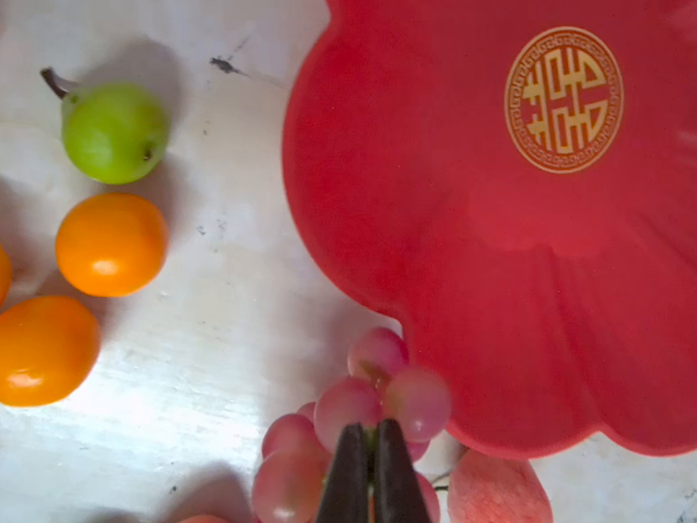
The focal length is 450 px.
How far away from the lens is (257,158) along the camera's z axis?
17.4 centimetres

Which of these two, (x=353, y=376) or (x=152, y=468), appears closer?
(x=353, y=376)

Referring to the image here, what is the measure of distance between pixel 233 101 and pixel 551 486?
0.749 feet

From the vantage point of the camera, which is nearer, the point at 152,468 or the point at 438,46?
the point at 438,46

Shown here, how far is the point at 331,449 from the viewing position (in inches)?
4.84

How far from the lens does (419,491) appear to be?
0.260ft

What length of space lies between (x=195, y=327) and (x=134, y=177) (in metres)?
0.062

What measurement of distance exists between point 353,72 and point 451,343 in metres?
0.094

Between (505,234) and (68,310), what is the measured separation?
16.9 cm

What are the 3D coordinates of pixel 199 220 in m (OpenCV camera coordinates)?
(-0.057, -0.016, 0.177)

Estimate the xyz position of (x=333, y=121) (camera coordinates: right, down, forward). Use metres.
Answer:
(-0.005, -0.042, 0.138)

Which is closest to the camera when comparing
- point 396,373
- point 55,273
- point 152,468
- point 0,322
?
point 396,373

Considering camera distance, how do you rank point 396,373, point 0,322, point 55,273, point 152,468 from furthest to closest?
point 152,468, point 55,273, point 0,322, point 396,373

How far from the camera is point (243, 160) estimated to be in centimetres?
17.4

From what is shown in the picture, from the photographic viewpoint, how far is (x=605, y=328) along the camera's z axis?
0.197 meters

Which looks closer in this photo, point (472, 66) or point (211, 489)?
point (472, 66)

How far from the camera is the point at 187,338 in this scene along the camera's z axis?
187 millimetres

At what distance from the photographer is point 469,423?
0.521 feet

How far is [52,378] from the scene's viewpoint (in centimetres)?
15.5

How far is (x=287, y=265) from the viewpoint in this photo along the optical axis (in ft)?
0.614

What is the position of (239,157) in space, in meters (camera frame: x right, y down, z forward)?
(-0.042, -0.038, 0.173)

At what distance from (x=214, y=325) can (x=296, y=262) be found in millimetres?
39
